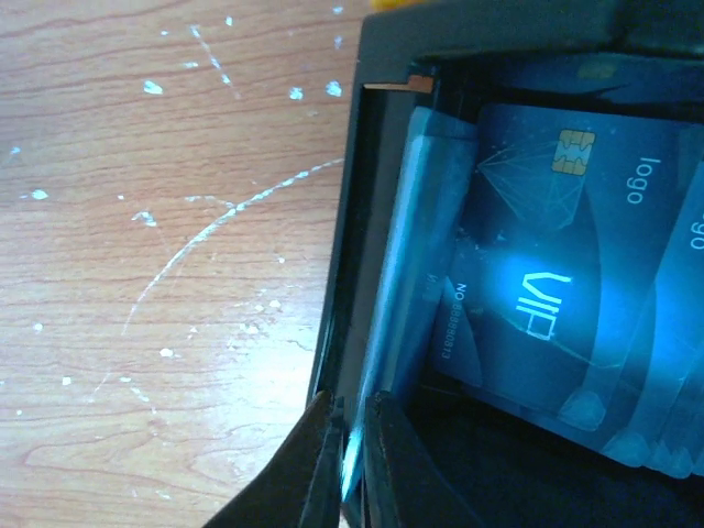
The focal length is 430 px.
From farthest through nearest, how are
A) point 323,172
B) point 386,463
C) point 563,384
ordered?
point 323,172, point 563,384, point 386,463

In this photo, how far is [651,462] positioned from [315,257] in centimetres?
11.5

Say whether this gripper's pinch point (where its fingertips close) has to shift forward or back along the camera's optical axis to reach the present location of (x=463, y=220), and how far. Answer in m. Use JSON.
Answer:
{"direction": "forward", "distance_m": 0.025}

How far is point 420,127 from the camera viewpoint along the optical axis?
3.29 inches

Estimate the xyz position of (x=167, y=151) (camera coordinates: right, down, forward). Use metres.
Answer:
(-0.065, -0.039, 0.152)

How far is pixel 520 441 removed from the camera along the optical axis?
5.20 inches

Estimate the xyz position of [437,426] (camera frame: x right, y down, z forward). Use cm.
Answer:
(2.7, 5.2, 13.6)

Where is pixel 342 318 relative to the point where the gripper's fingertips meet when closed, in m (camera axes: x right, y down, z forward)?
(-0.004, -0.018, 0.014)

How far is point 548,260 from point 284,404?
0.113 meters

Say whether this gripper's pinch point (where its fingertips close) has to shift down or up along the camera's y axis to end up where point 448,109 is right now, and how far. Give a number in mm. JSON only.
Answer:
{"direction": "up", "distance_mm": 65}

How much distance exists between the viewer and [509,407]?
0.426ft

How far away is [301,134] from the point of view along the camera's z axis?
0.461 ft

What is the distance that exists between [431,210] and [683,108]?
6.2cm

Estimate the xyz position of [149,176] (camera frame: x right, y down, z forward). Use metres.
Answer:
(-0.074, -0.031, 0.157)

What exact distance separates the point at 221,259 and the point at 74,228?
64 mm

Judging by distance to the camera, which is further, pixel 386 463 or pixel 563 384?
pixel 563 384

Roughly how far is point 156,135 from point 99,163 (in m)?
0.027

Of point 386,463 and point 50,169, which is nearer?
point 386,463

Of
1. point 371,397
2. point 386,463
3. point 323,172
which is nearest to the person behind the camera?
point 386,463

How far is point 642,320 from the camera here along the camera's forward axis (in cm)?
10.7

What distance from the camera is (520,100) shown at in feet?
0.360

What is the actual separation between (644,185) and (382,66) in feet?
0.225

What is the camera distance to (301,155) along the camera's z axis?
0.143 m

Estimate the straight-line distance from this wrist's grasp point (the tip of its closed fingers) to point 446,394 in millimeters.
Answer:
54

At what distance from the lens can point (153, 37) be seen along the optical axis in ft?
0.467

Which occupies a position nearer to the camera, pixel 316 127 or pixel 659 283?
pixel 659 283

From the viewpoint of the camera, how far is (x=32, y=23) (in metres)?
0.150
